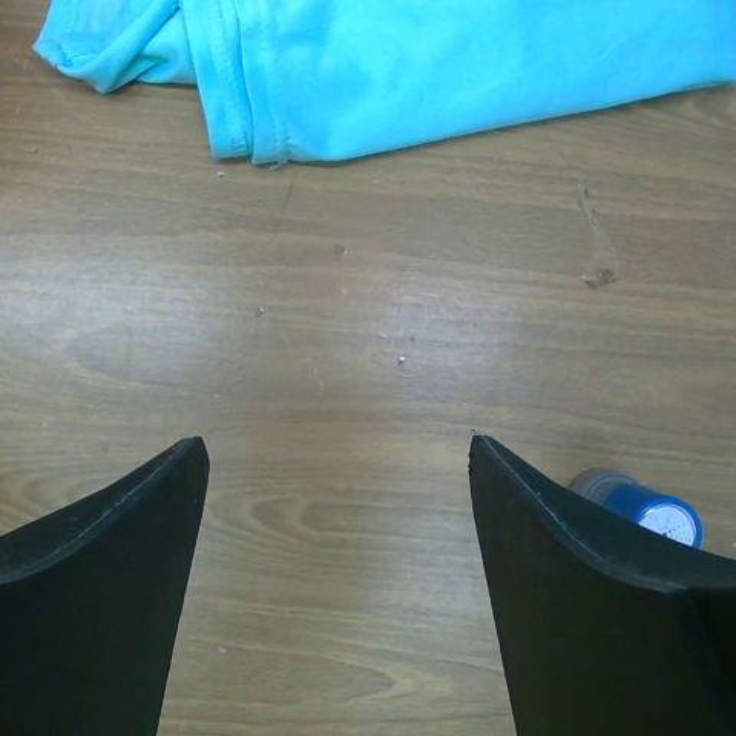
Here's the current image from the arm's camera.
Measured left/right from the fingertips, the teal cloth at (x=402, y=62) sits 1 inch right.
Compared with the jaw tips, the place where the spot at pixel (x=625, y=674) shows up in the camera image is lower.
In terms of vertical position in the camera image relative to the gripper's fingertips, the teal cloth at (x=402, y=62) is further up.
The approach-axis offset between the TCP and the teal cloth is 8 inches.
